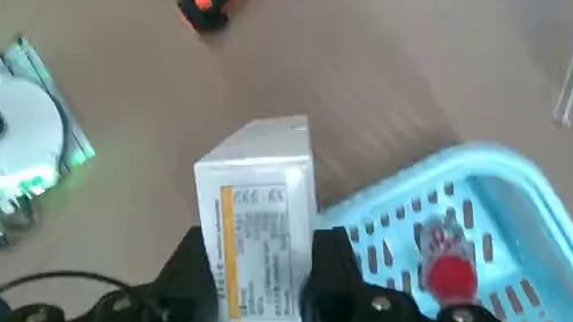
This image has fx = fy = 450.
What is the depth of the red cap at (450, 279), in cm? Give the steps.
Actual span ≈ 4.6 cm
Endpoints: (426, 282), (476, 277)
Apparent span = √((476 - 426)² + (282 - 277)²) = 50 px
Distance = focal length × actual span / apparent span = 450 × 4.6 / 50 = 41.4 cm
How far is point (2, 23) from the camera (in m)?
0.647
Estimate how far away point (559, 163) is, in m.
0.506
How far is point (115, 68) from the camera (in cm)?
61.5
